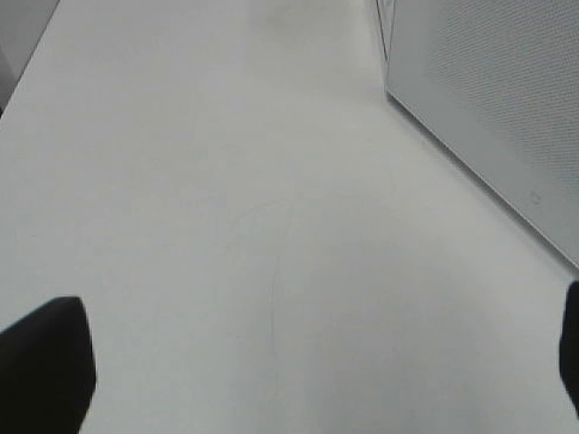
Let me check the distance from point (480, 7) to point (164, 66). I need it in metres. About 0.319 m
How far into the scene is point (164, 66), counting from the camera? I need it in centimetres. About 58.0 cm
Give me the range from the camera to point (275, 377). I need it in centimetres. About 37.9 cm
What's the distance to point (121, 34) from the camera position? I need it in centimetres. About 61.8 cm
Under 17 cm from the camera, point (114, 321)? Nope
